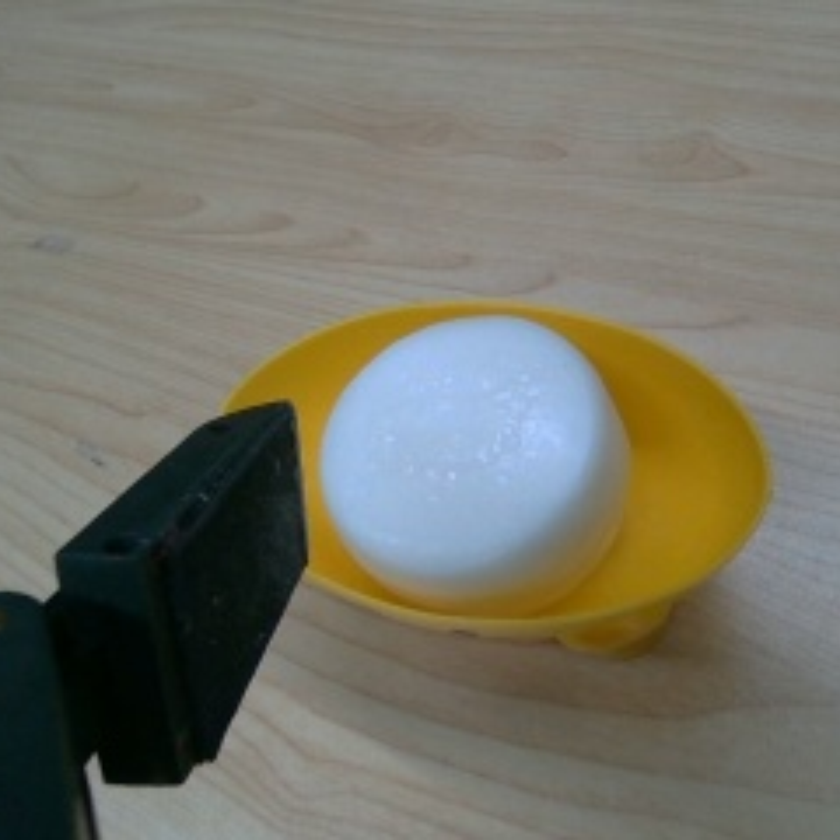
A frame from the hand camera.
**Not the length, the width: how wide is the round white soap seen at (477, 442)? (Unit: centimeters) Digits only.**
6.1

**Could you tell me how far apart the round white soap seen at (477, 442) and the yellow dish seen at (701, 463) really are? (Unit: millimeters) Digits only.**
48

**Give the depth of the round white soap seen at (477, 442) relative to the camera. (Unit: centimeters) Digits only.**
15.5

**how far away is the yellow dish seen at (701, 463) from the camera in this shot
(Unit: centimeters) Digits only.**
16.3

